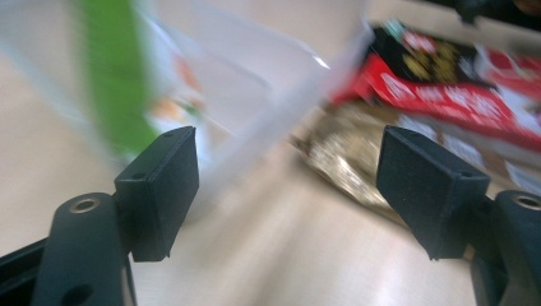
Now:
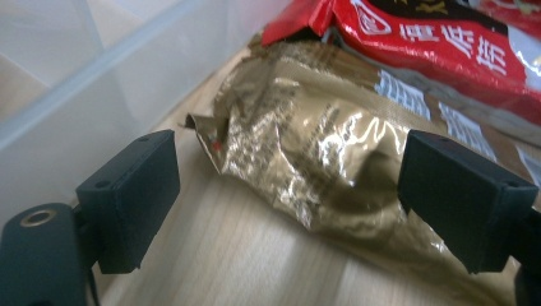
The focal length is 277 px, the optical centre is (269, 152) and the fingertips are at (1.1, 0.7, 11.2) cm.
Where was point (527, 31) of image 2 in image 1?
[525, 93]
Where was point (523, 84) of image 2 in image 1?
[514, 124]
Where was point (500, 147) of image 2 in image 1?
[492, 161]
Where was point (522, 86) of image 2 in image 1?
[513, 125]
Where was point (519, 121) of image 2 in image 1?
[517, 149]
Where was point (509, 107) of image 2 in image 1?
[504, 139]
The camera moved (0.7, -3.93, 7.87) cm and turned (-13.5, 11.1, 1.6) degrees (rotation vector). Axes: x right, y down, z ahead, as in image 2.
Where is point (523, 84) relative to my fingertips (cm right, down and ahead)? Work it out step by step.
Same point in image 1: (514, 124)
Lens distortion: small
Corrected for the turn = (514, 124) rotated by (13.5, -11.1, -1.6) degrees = (439, 58)
Shift in x = 439 - 523 = -84 px
Pixels from centre = 439 - 269 = 170 px
Depth = (focal length * move right - pixels from centre * move ahead) / shift = (277 * 0.7 - 170 * 7.87) / (-84) = (193.9 - 1337.9) / (-84) = -1144 / (-84) = 13.6 cm
Right of the camera = (x - centre x) * depth / focal length = (523 - 269) * 13.6 / 277 = 12.5 cm
Down from the camera = (y - centre y) * depth / focal length = (84 - 152) * 13.6 / 277 = -3.3 cm
From the fingertips = (right, down, depth) - fingertips = (12.5, -3.3, 13.6) - (1.1, 0.7, 11.2) = (11.4, -4.0, 2.4) cm
Would the fingertips close on that exact spot? no
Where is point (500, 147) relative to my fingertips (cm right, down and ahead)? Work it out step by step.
Same point in image 1: (492, 161)
Lens distortion: small
Corrected for the turn = (492, 161) rotated by (13.5, -11.1, -1.6) degrees = (417, 93)
Shift in x = 417 - 500 = -83 px
Pixels from centre = 417 - 269 = 148 px
Depth = (focal length * move right - pixels from centre * move ahead) / shift = (277 * 0.7 - 148 * 7.87) / (-83) = (193.9 - 1164.76) / (-83) = -970.86 / (-83) = 11.7 cm
Right of the camera = (x - centre x) * depth / focal length = (500 - 269) * 11.7 / 277 = 9.8 cm
Down from the camera = (y - centre y) * depth / focal length = (147 - 152) * 11.7 / 277 = -0.2 cm
From the fingertips = (right, down, depth) - fingertips = (9.8, -0.2, 11.7) - (1.1, 0.7, 11.2) = (8.7, -0.9, 0.5) cm
Would the fingertips close on that exact spot? no
